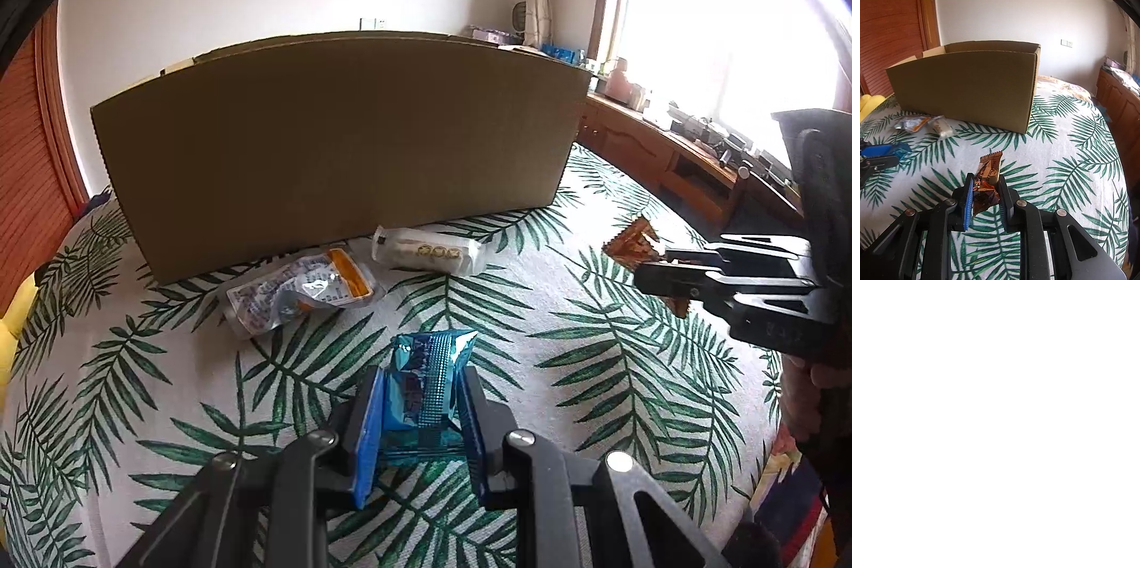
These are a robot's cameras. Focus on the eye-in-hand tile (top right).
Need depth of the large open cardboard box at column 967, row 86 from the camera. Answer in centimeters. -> 17.2
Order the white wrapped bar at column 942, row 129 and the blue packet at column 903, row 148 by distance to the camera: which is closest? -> blue packet
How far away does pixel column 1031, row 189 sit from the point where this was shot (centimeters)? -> 14.5
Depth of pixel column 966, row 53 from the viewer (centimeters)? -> 13.4
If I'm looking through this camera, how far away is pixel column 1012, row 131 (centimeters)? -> 21.3
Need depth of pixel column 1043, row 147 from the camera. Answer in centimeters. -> 19.0
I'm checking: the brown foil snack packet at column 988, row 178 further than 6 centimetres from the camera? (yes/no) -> yes
